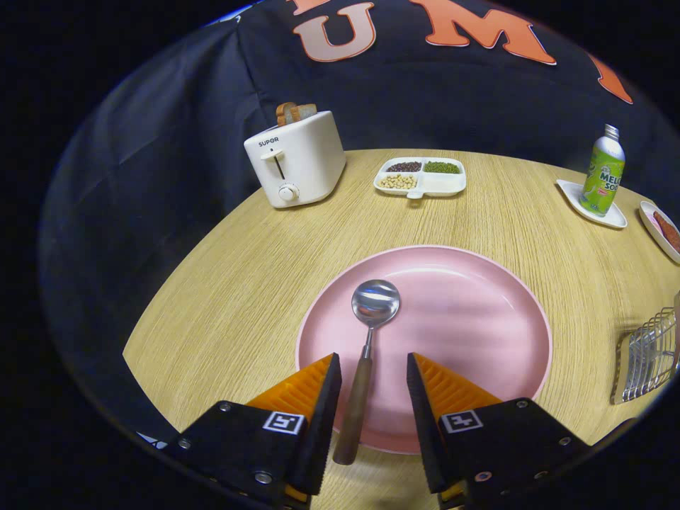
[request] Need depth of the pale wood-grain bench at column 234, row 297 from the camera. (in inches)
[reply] approx. 11.4 in
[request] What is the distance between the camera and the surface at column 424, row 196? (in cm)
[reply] approx. 35.6 cm
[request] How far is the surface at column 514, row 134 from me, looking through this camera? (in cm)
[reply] approx. 41.7 cm
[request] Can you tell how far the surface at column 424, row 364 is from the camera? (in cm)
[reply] approx. 11.5 cm
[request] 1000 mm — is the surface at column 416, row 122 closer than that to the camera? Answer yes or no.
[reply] yes
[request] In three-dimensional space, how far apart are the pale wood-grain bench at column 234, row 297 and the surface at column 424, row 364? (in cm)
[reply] approx. 26.2 cm
